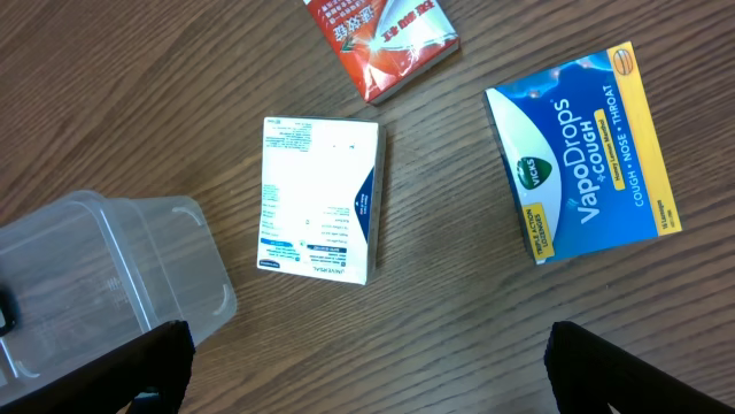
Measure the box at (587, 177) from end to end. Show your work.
Real size ≈ 11.0 cm
Edge pixels: (557, 67), (607, 247)
Size in the image = √((607 − 557)² + (247 − 67)²) = 187 px
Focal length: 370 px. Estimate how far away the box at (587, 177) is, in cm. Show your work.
Depth = focal length × real size / size in the image = 370 × 11.0 / 187 = 21.8 cm
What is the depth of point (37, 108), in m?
0.353
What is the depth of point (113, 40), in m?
0.322
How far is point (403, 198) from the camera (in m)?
0.274
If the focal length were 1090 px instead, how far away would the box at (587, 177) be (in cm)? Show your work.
Depth = focal length × real size / size in the image = 1090 × 11.0 / 187 = 64.1 cm
